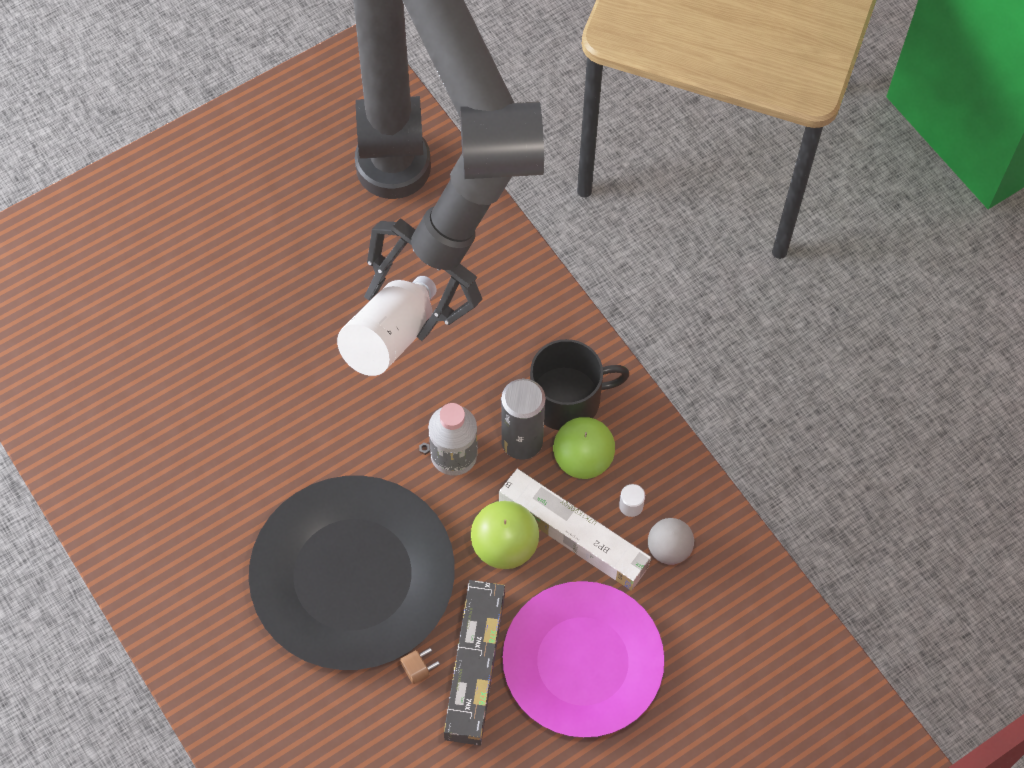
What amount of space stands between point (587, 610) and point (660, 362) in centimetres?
111.6

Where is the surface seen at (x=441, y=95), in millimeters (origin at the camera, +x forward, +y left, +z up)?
(3555, 135, 554)

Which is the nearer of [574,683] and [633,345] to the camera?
[574,683]

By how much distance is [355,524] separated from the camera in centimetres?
230.4

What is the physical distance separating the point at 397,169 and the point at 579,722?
784mm

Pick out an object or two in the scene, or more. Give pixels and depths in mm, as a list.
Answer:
- ball (671,541): 2243 mm
- box (474,663): 2194 mm

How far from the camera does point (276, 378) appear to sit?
239.5cm

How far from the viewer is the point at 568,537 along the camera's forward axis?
2.263m

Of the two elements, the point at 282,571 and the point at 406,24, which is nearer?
the point at 282,571

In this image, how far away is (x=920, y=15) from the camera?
3.306 metres

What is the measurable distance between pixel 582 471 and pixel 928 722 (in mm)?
1047

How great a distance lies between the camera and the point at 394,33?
87.83 inches

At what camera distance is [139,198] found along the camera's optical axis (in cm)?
251.1

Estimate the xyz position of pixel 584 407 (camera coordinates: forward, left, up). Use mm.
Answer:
(2315, -91, -29)

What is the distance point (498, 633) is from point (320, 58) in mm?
886

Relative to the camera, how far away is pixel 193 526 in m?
2.305

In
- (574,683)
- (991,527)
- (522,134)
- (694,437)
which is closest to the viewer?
(522,134)

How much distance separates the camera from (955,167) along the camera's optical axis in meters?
3.471
